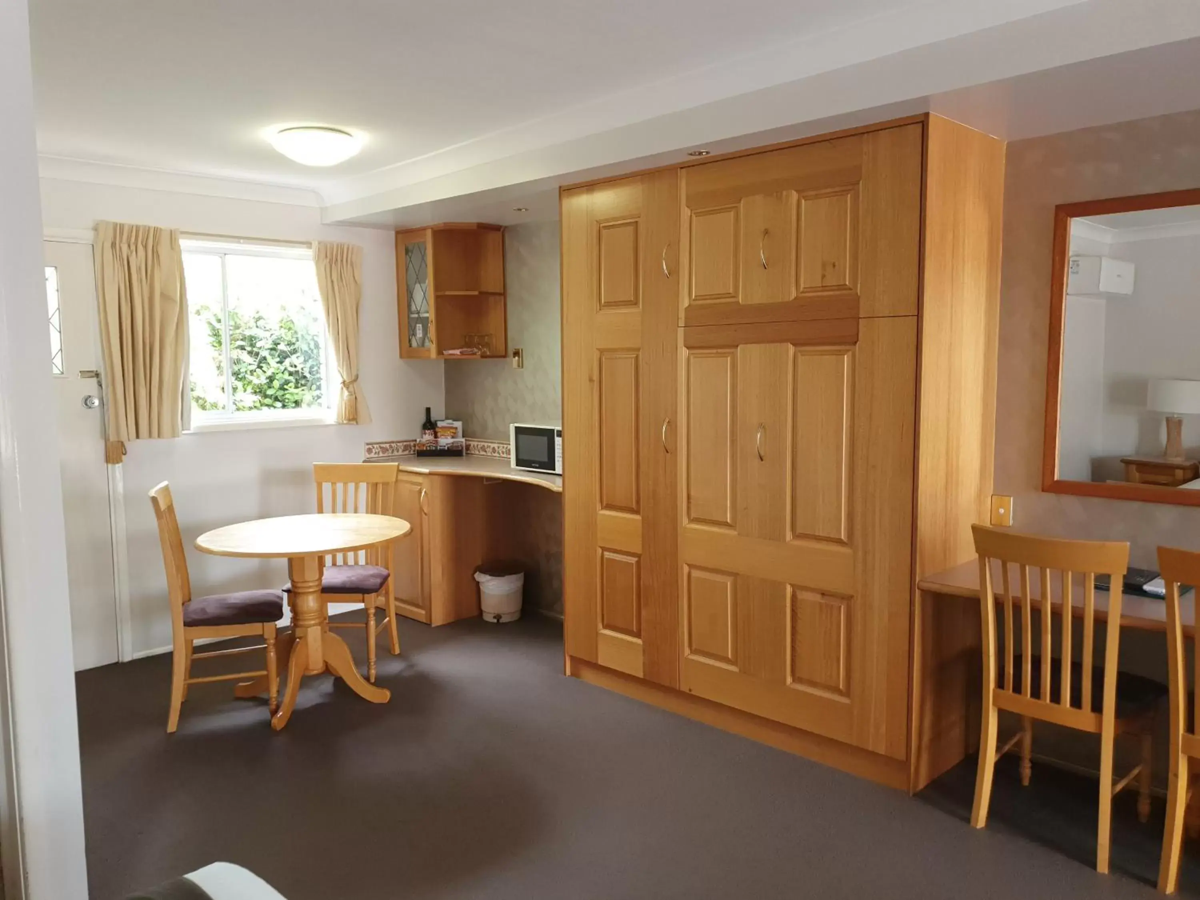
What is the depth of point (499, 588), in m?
5.035
